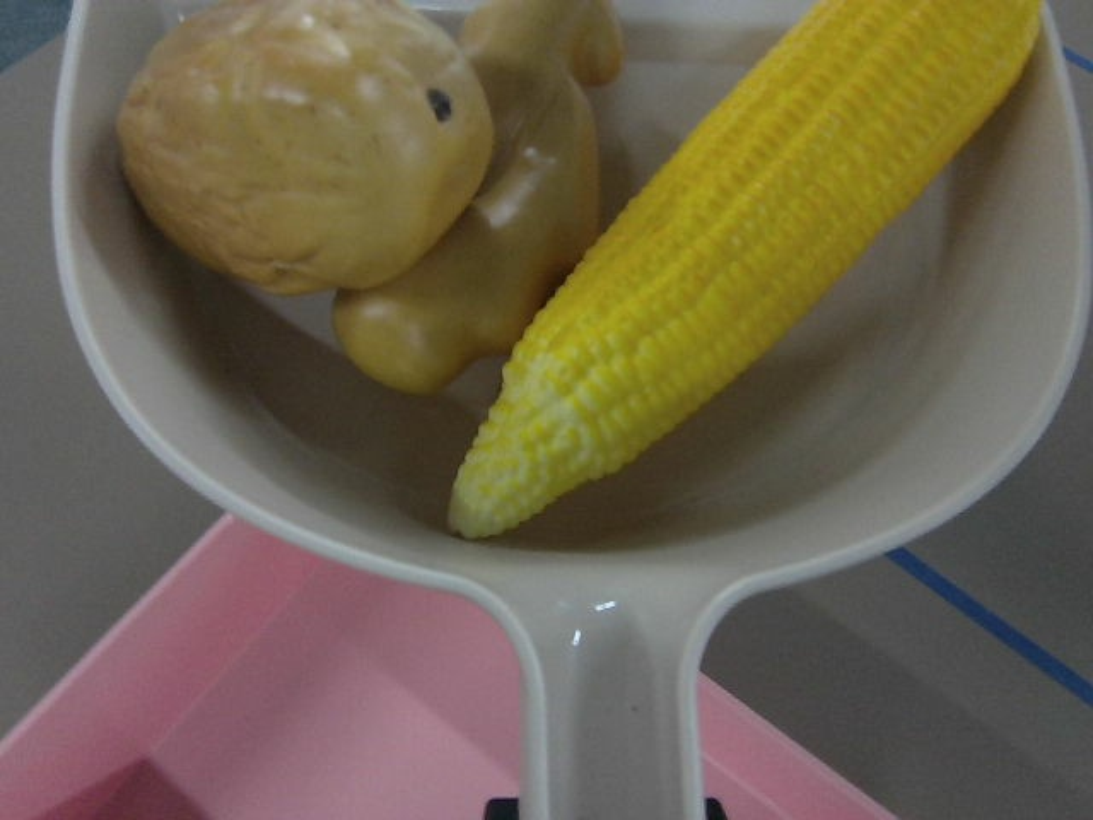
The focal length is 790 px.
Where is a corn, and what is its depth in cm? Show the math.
Pixel: (875, 89)
Edges: (654, 177), (801, 317)
Span in pixels = sqrt((801 - 654)^2 + (317 - 177)^2) = 203 px
Actual span: about 4.5 cm
Depth = focal length * actual span / span in pixels = 790 * 4.5 / 203 = 17.5 cm
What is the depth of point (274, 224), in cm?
15.1
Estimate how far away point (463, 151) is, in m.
0.158
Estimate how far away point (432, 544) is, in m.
0.151
